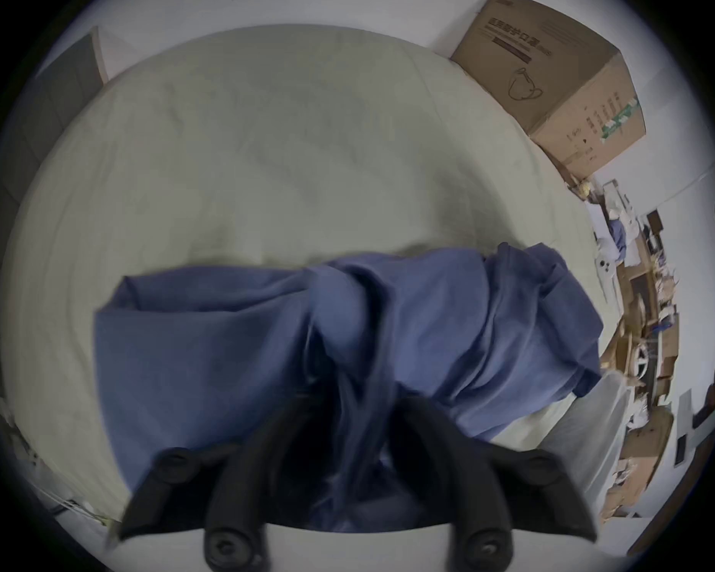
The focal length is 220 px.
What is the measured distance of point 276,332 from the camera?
10.1cm

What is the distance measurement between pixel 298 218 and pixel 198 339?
0.319ft

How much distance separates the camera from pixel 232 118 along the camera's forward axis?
0.150 meters

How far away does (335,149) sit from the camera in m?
0.165

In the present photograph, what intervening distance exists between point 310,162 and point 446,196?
0.414 feet

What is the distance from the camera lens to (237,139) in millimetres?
144

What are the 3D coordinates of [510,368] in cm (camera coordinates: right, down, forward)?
(10.1, 5.4, 11.5)

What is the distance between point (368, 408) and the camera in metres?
0.087

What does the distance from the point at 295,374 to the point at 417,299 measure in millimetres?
77

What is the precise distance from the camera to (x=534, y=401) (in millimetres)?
115

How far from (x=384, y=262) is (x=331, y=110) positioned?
18.7 cm

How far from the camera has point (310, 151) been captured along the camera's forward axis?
0.158 metres

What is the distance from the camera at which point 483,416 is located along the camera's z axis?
0.117 metres

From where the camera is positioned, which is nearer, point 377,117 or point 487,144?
point 377,117

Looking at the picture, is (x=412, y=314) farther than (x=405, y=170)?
No

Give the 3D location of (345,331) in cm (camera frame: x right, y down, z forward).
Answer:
(-0.6, 2.2, 10.4)

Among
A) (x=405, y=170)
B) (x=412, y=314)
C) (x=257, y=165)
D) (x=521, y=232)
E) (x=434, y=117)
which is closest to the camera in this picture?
(x=412, y=314)

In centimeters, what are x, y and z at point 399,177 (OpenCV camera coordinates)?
(3.6, -9.5, 17.4)

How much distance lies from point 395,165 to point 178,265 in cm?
19.1

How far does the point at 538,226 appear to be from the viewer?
232 millimetres

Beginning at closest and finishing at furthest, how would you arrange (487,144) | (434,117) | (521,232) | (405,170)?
(405,170), (521,232), (434,117), (487,144)

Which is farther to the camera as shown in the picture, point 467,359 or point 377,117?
point 377,117

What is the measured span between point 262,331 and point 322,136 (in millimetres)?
172
